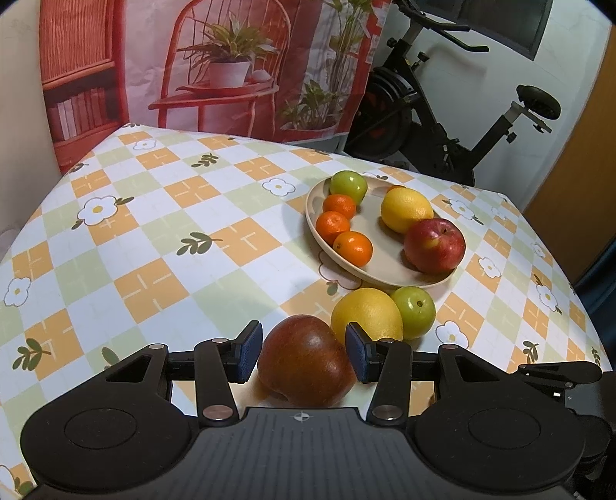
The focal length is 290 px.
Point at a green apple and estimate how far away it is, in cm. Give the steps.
Position in the image: (349, 185)
Edge pixels: (331, 177), (365, 193)
Apparent span = sqrt((365 - 331)^2 + (193 - 177)^2) = 38 px
True span: about 4.7 cm
Distance from the camera = focal length * true span / apparent span = 290 * 4.7 / 38 = 35.9 cm
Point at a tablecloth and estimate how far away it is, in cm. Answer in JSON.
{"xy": [162, 239], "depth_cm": 27.6}
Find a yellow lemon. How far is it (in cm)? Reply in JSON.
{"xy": [406, 210], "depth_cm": 31.6}
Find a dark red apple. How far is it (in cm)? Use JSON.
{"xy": [304, 365], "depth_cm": 16.3}
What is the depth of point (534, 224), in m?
0.71
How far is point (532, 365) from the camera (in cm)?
18.2
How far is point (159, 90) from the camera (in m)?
0.60
